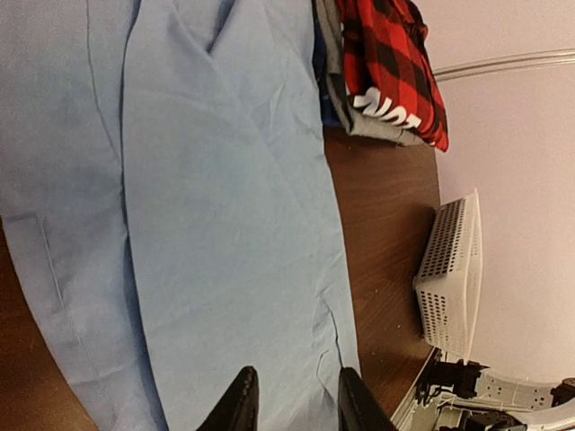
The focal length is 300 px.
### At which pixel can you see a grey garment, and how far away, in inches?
x=373, y=133, 11.4 inches

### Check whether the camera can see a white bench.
Nope

